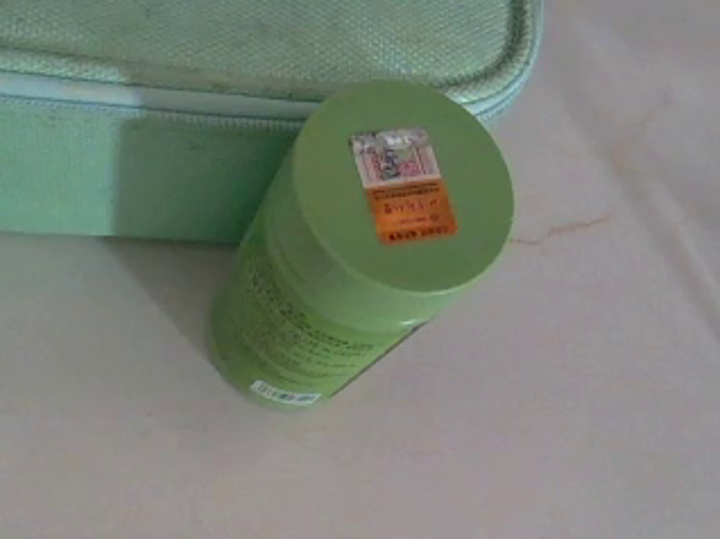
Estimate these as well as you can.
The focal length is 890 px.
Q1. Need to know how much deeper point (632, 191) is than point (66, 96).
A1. about 6 in

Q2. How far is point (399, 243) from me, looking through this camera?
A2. about 7 in

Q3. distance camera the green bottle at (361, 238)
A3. about 7 in

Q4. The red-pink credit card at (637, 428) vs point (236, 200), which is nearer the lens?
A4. There isn't a red-pink credit card in this view.

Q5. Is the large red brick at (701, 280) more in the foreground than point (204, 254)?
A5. I don't see the large red brick anywhere in the frame.

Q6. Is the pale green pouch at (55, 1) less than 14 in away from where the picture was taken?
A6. yep

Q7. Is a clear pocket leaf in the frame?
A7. nope

